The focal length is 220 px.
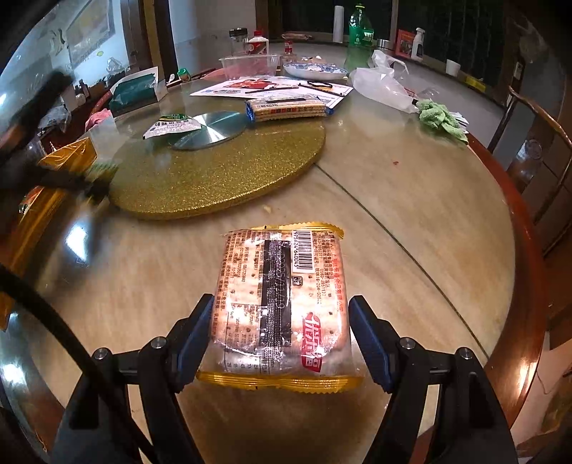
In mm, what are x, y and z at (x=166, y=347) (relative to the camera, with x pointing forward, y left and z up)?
(67, 44, -40)

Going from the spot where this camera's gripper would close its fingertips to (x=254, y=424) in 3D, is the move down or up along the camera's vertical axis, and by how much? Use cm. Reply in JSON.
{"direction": "down", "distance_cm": 7.5}

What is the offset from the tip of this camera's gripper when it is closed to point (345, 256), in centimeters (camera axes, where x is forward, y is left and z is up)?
(3.9, -4.8, 2.4)

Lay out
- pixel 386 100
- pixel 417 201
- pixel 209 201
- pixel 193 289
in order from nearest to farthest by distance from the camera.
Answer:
1. pixel 193 289
2. pixel 209 201
3. pixel 417 201
4. pixel 386 100

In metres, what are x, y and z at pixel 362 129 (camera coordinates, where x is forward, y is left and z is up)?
(0.294, -0.122, 0.173)

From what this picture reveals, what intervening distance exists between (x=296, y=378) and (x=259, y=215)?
0.468 feet

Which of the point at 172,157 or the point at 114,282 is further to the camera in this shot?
the point at 172,157

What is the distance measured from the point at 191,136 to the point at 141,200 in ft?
0.378

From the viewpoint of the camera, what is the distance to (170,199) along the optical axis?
0.612 ft

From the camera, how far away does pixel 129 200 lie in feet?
0.620

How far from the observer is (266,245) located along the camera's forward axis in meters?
0.118

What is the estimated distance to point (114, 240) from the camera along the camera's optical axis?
182mm

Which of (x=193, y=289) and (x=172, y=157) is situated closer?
(x=193, y=289)

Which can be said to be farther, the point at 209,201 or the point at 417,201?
the point at 417,201

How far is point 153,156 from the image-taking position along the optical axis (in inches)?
9.26

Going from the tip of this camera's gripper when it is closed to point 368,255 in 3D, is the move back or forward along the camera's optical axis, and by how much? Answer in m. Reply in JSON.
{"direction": "forward", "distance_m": 0.039}

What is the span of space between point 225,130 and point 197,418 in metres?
0.298

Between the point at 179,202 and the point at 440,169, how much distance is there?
33.3 cm

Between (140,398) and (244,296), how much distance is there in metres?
0.118

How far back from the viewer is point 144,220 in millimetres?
196

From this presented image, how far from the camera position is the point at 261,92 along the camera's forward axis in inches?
13.77

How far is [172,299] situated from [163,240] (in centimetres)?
6.2

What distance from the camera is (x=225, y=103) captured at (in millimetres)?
326

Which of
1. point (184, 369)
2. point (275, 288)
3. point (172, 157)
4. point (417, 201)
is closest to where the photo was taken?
point (184, 369)

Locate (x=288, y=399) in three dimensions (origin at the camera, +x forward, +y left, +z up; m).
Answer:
(0.108, -0.003, -0.097)

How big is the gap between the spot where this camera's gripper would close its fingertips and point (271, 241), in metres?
0.039

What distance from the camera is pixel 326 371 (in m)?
0.081
